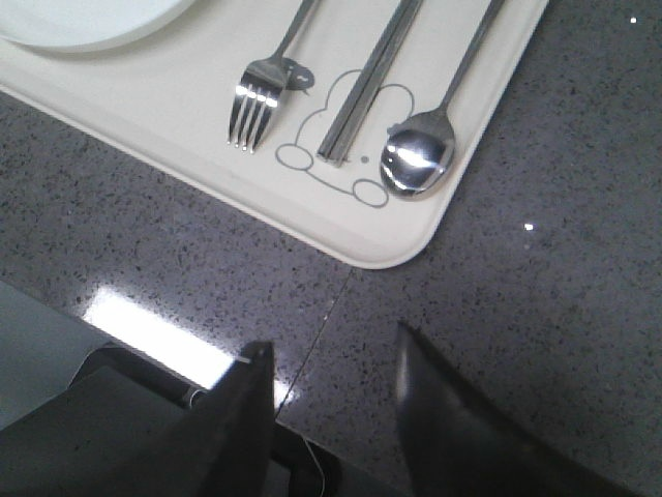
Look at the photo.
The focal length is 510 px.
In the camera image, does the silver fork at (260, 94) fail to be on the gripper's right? yes
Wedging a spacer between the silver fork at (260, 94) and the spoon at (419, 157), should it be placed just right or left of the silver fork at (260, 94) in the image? right
